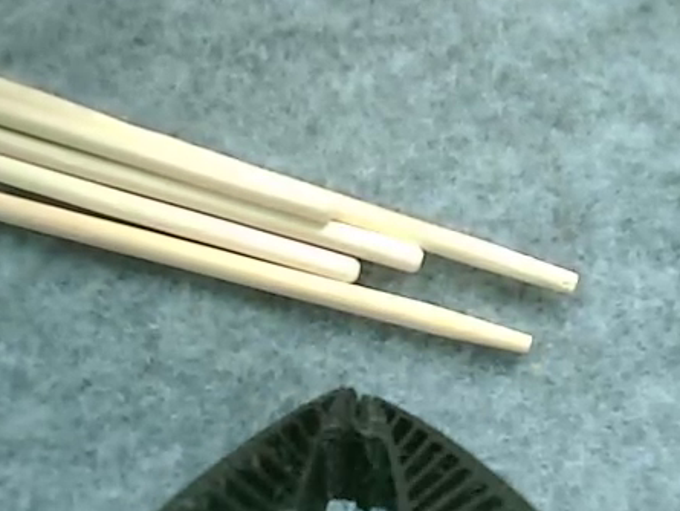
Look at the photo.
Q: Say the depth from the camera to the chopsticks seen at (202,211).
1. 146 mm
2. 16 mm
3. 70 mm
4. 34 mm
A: 1
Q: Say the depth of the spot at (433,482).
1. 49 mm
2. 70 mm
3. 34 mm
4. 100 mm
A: 4
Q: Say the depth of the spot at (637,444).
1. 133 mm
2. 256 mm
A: 1
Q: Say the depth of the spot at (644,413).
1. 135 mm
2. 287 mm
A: 1
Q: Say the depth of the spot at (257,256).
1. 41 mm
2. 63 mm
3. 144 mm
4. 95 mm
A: 3
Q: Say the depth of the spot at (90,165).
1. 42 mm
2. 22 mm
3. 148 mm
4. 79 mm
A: 3
